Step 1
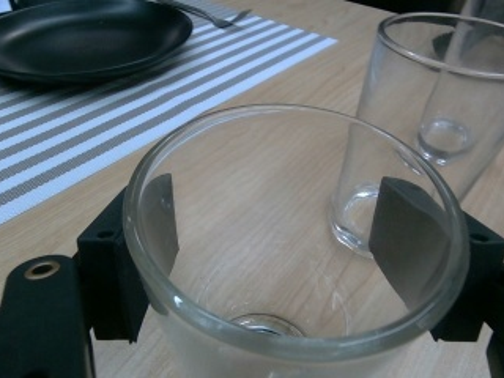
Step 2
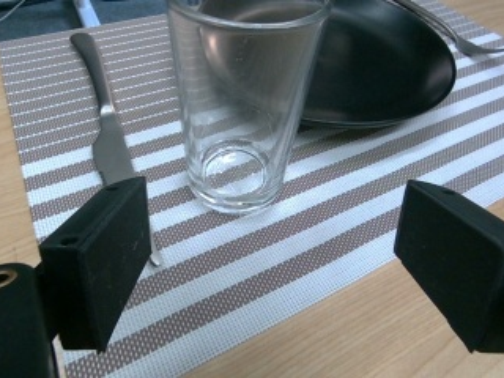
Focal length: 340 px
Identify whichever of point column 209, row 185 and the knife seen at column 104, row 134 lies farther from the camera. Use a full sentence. Between point column 209, row 185 and the knife seen at column 104, row 134, the greater distance from the camera belongs to the knife seen at column 104, row 134.
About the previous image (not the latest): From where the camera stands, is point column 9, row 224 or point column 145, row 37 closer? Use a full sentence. Comparing point column 9, row 224 and point column 145, row 37, the smaller distance from the camera belongs to point column 9, row 224.
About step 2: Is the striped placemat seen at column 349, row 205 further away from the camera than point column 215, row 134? Yes
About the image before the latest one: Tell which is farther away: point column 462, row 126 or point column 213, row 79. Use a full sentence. Of point column 462, row 126 and point column 213, row 79, the one sitting further away is point column 213, row 79.
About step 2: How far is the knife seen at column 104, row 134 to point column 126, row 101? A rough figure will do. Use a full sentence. A string stretched from the knife seen at column 104, row 134 to point column 126, row 101 would measure 39 mm.
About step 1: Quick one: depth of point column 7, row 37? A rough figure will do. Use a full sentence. From where the picture was taken, point column 7, row 37 is about 346 mm away.
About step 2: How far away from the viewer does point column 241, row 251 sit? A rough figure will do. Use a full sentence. The distance between the lens and point column 241, row 251 is 183 mm.
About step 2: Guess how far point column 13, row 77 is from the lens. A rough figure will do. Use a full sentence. The camera's distance to point column 13, row 77 comes out to 253 mm.
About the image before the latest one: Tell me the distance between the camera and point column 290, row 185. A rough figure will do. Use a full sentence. As far as I can tell, point column 290, row 185 is 109 mm from the camera.
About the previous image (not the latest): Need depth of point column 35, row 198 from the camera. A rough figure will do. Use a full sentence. The camera's distance to point column 35, row 198 comes out to 209 mm.
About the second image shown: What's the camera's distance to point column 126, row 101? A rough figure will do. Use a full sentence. From the lens, point column 126, row 101 is about 248 mm away.
